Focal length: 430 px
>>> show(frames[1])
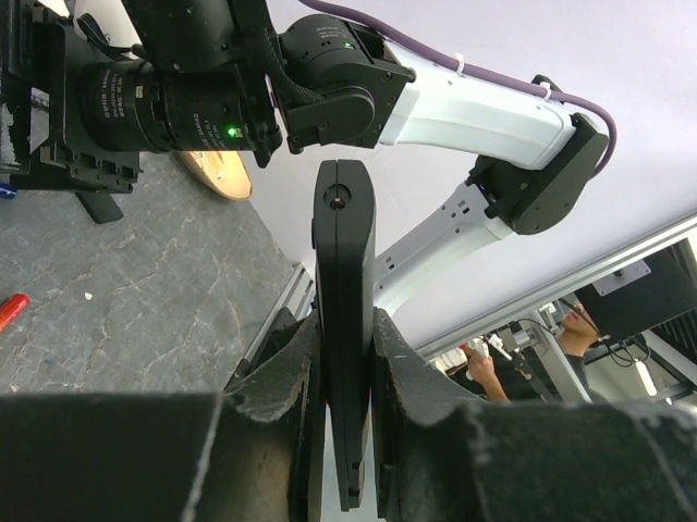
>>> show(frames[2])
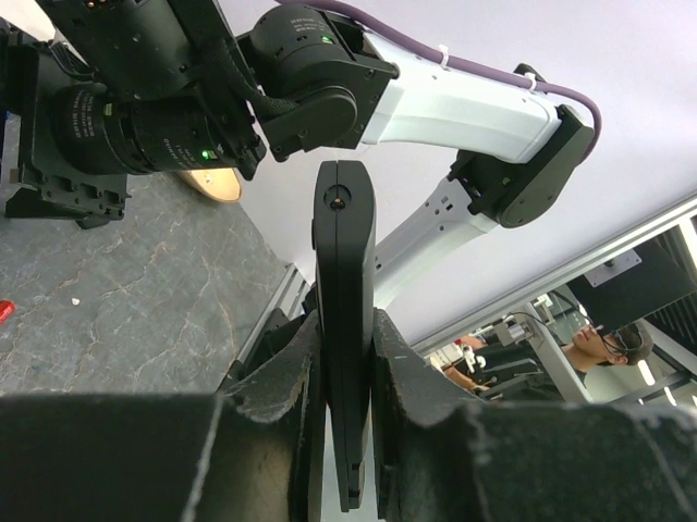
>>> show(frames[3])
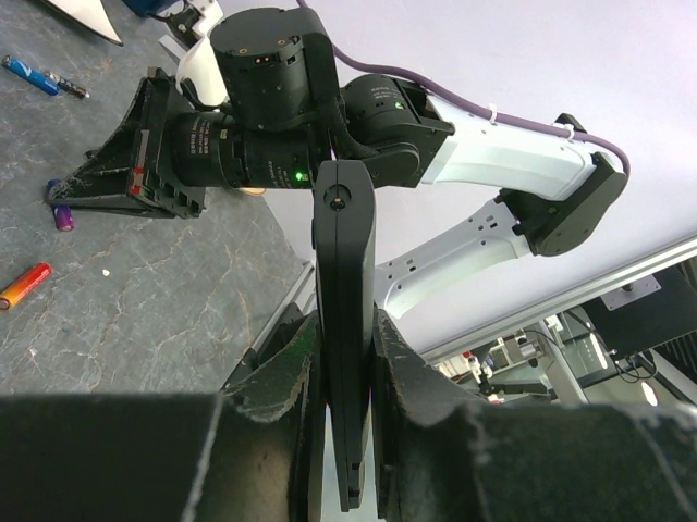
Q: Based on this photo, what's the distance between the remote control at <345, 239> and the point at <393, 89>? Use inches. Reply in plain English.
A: My estimate is 10.5 inches.
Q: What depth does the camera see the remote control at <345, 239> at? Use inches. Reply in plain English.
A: 3.4 inches or so.
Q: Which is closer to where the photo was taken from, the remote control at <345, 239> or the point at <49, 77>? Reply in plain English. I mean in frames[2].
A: The remote control at <345, 239> sits closer.
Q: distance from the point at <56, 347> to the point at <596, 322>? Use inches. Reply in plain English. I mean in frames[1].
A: Approximately 39.7 inches.
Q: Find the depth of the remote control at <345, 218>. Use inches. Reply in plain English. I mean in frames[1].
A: The camera is 3.6 inches from the remote control at <345, 218>.
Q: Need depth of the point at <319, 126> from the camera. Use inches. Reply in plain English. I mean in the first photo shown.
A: I'd say 10.3 inches.
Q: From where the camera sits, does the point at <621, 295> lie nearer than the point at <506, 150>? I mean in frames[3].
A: No
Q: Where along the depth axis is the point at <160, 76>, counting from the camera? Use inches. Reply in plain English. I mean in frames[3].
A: 11.9 inches from the camera.
